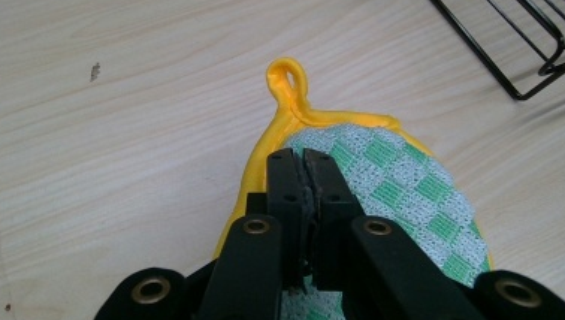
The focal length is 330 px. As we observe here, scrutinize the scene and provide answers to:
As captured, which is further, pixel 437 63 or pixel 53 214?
pixel 437 63

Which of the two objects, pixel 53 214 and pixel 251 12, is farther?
pixel 251 12

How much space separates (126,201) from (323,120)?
0.129 meters

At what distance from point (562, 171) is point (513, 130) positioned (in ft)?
0.125

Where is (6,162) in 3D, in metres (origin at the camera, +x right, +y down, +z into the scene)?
(-0.174, 0.001, 0.197)

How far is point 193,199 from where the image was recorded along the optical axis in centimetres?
19.5

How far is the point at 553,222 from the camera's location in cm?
20.4

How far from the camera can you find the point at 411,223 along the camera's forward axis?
0.115 m

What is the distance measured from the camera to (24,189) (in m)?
0.191

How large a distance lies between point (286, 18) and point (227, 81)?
7.2 cm

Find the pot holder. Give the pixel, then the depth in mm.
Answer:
[395, 189], 123 mm

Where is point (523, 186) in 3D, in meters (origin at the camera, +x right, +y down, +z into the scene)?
(0.154, 0.017, 0.212)

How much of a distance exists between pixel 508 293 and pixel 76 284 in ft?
0.647

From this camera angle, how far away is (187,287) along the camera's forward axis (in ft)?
0.198

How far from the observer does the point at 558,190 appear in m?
0.212

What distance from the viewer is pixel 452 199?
0.407ft

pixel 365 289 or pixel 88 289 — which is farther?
pixel 88 289

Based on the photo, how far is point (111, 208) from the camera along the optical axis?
19.0cm
